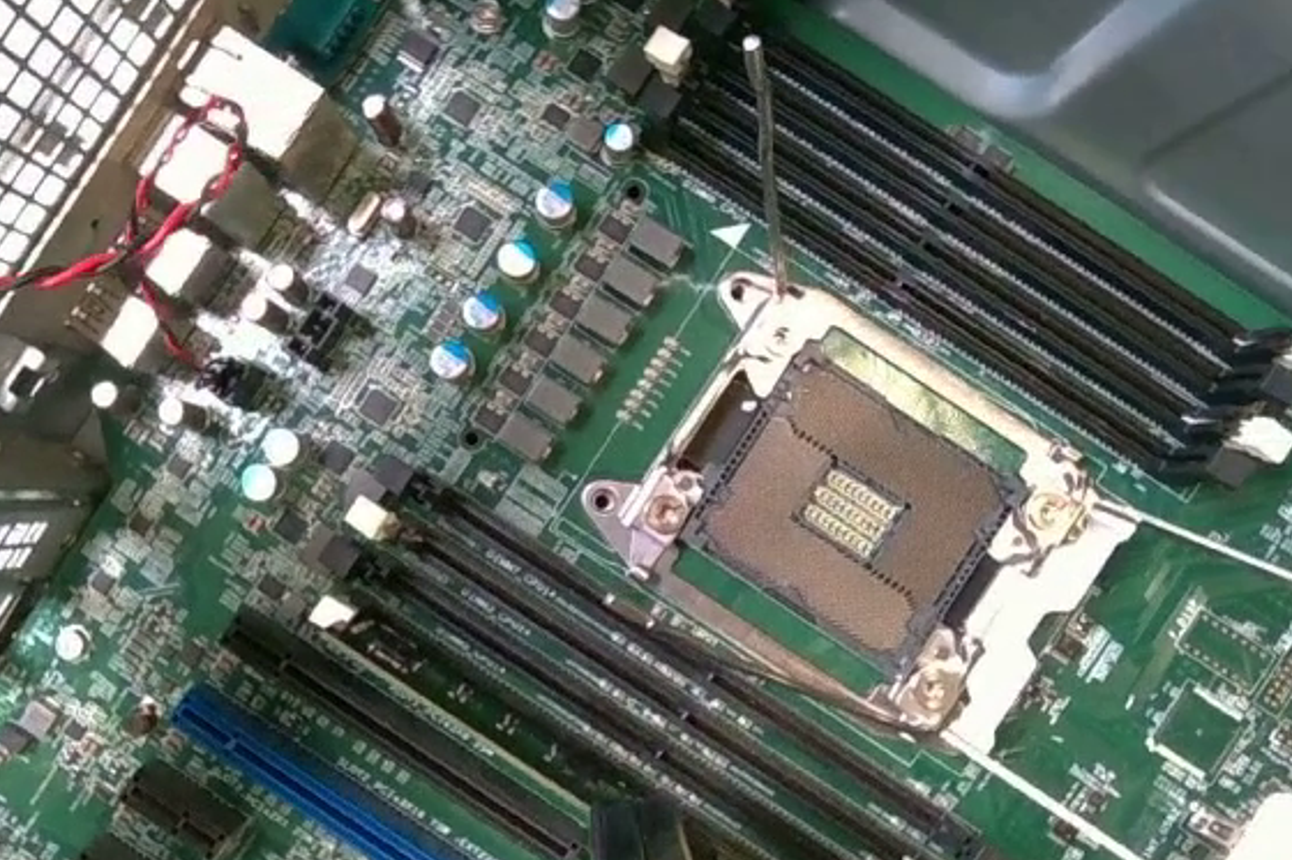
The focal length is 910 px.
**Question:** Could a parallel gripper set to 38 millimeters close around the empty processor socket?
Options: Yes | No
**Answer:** No

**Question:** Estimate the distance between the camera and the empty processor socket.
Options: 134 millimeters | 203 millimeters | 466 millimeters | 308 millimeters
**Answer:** 203 millimeters

